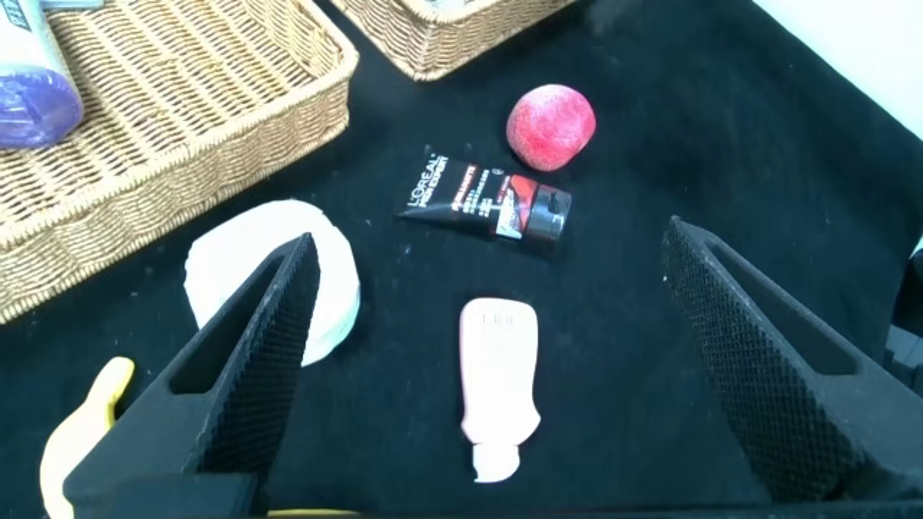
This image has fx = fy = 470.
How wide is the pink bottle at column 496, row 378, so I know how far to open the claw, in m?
0.047 m
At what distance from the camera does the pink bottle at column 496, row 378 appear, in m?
0.299 m
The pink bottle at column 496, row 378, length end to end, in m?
0.114 m
